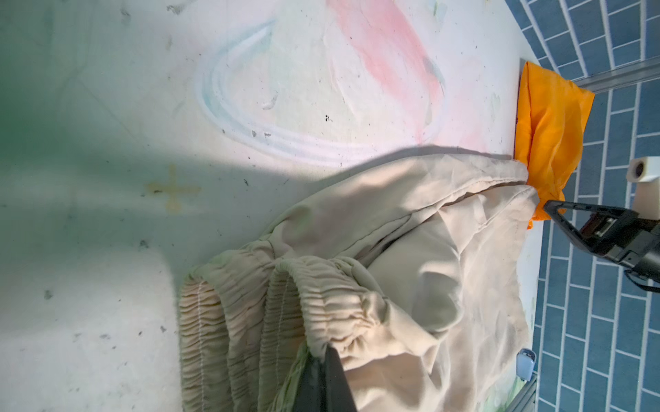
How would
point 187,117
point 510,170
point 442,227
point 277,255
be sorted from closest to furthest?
point 187,117 → point 277,255 → point 442,227 → point 510,170

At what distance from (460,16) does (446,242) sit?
0.275m

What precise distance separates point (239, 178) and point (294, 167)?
0.039m

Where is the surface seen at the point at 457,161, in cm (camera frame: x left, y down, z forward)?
(-15.8, -6.6, 26.9)

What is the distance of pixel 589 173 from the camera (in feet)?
1.996

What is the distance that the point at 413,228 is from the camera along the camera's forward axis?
0.213 m

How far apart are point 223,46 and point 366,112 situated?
0.118m

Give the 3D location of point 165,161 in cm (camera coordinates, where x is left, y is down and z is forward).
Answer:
(8.1, -3.0, 12.0)

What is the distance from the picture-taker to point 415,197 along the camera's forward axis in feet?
0.717

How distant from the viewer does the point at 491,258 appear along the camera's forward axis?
0.345 m

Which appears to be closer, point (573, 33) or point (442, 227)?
point (442, 227)

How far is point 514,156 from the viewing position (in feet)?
1.435

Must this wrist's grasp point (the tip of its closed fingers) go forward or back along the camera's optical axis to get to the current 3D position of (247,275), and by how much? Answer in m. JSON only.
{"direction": "forward", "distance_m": 0.031}

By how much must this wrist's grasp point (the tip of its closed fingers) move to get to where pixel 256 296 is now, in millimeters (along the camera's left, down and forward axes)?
(33, -15, 27)

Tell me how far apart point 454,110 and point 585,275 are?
2.172 ft

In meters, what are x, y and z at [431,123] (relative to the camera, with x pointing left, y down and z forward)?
(-0.126, -0.106, 0.266)

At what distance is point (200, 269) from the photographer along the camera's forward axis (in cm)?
12.7

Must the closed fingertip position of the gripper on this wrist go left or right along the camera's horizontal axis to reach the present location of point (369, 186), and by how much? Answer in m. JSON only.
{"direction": "right", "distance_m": 0.042}

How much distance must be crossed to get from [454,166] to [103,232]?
30.6cm

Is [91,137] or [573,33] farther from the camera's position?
[573,33]

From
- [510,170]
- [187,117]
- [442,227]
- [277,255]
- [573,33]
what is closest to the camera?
[187,117]

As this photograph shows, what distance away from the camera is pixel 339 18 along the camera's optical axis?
0.588 feet

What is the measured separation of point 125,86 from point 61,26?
2.6cm

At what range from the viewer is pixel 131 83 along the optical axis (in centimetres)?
11.0

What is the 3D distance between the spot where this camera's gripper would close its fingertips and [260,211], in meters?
0.090

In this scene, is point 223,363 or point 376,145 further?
point 376,145

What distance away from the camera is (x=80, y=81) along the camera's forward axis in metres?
0.100
